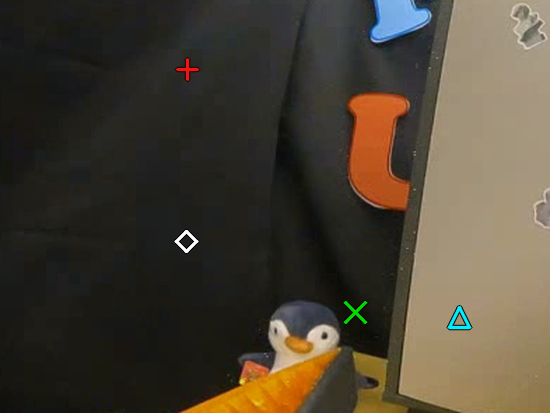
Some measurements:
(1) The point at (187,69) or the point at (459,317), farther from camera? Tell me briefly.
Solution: The point at (187,69) is deeper.
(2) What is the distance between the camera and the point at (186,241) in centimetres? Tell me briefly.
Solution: Depth: 93.6 cm.
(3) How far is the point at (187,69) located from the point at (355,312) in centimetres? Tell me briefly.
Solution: Around 72.2 cm.
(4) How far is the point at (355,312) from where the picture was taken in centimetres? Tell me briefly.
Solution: Close to 105.1 cm.
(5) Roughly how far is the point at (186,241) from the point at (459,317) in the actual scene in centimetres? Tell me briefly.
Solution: My estimate is 63.7 cm.
